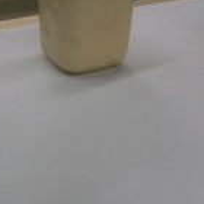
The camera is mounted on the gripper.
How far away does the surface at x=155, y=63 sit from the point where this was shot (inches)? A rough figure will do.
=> That's 15 in.
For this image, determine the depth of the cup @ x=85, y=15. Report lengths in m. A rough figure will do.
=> 0.30 m, roughly.
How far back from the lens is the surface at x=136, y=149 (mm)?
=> Roughly 240 mm.
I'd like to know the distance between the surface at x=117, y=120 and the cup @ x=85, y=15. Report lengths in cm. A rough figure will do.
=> I get 10 cm.
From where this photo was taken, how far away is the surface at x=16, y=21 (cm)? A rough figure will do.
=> That's 54 cm.
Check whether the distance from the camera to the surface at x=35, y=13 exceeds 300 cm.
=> no
